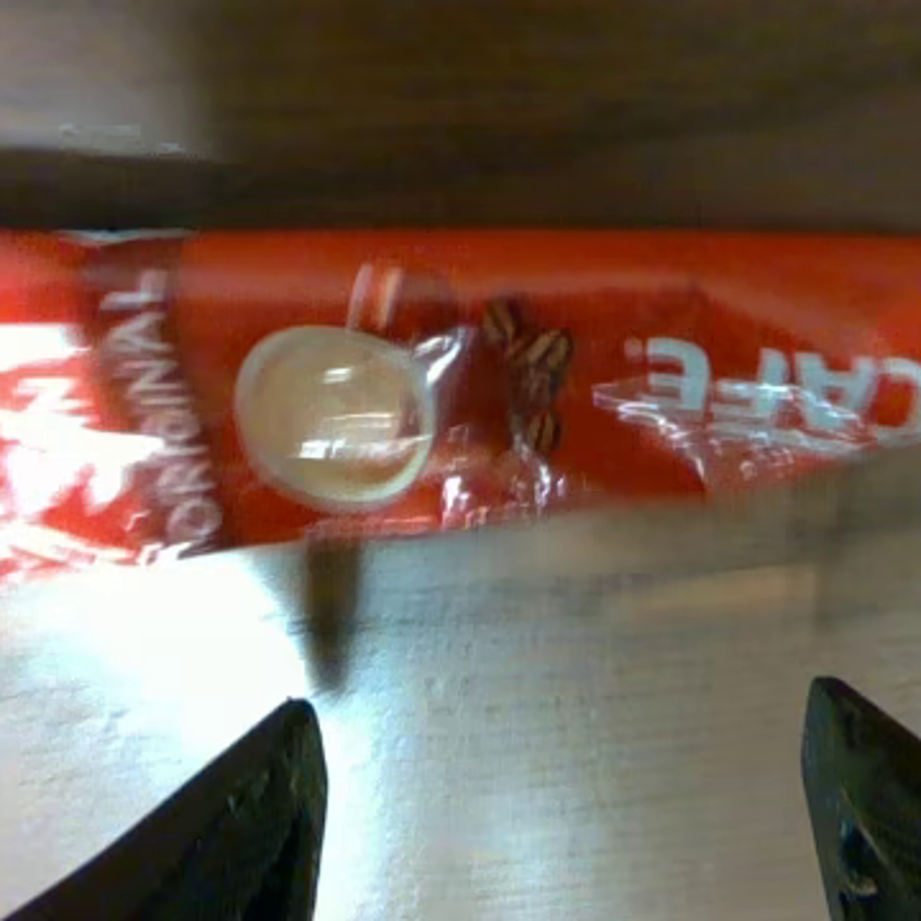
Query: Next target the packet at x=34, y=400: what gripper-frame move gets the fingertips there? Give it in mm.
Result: left by 42, up by 47 and back by 7
